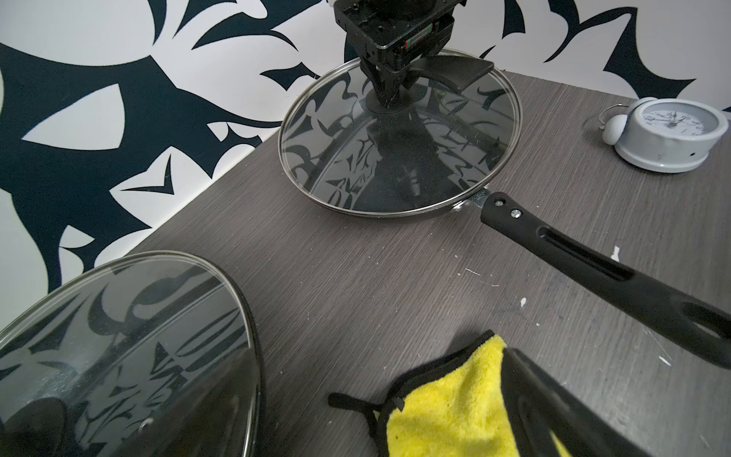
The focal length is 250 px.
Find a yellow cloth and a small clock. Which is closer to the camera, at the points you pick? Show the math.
Yellow cloth: pixel (450, 421), depth: about 21.0 cm
Small clock: pixel (663, 135), depth: about 29.5 cm
Compare the depths: 21.0 < 29.5
Closer: yellow cloth
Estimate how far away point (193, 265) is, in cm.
26.4
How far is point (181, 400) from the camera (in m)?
0.065
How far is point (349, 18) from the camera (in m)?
0.211
